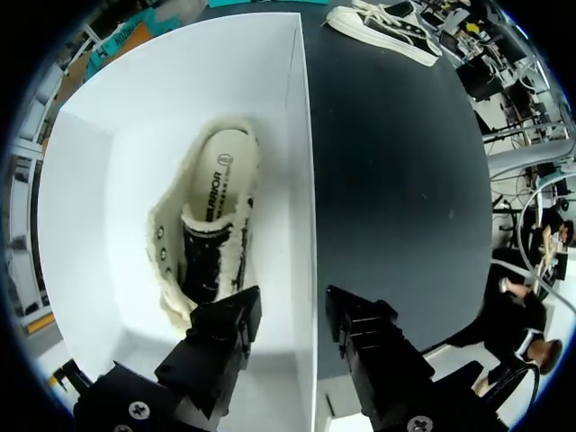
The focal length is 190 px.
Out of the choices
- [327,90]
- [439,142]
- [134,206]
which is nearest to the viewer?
[134,206]

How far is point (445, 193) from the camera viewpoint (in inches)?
9.36

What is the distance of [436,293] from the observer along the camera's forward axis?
0.241m

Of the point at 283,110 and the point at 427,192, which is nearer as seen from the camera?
the point at 283,110

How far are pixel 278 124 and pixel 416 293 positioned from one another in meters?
0.305

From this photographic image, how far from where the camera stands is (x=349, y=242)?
0.219m

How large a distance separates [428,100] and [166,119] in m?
0.437

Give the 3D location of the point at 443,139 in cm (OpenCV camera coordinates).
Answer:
(25.9, -14.7, 23.7)

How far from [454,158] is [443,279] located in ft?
0.704

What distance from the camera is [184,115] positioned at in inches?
7.46

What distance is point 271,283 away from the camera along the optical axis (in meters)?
0.209

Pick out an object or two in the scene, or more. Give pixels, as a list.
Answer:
- white shoebox [303, 180]
- shoe [209, 226]

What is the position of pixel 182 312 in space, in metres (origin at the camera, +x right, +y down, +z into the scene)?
(-0.095, 0.074, 0.124)

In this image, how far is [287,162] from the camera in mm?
209

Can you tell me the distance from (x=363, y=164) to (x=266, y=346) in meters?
0.265

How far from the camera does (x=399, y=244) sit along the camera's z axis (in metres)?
0.227

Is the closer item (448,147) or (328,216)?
(328,216)

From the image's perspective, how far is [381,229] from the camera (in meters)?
0.224
